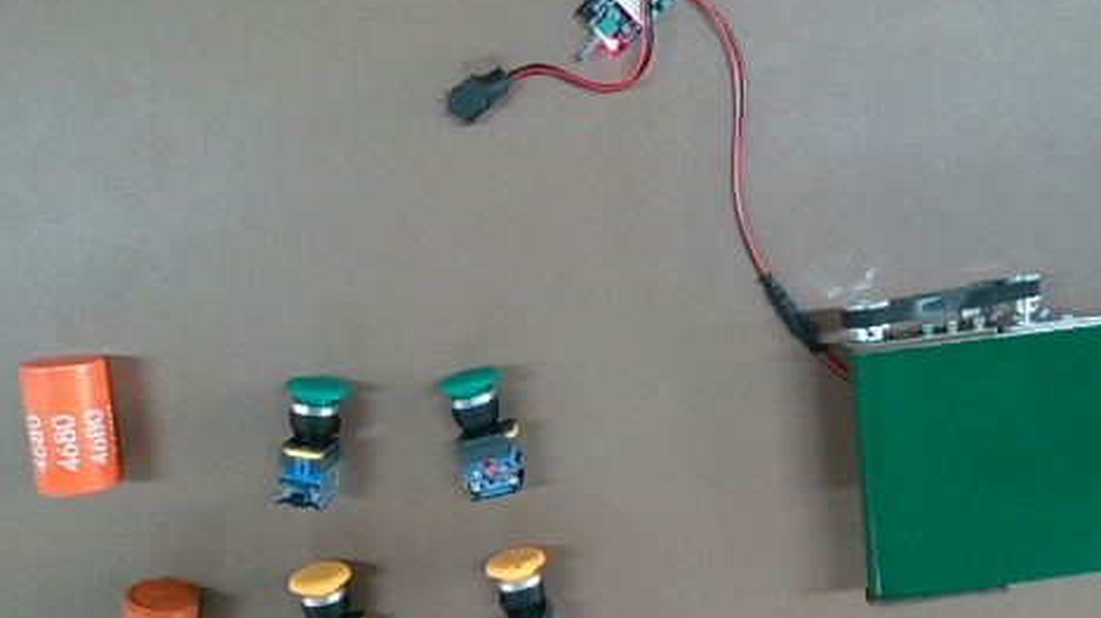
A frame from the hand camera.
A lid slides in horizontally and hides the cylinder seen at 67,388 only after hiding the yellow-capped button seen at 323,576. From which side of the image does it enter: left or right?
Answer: right
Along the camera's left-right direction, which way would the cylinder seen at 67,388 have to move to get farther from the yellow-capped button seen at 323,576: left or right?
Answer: left
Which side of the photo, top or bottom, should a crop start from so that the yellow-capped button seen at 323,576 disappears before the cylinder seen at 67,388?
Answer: bottom
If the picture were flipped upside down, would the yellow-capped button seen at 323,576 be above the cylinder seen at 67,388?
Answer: yes
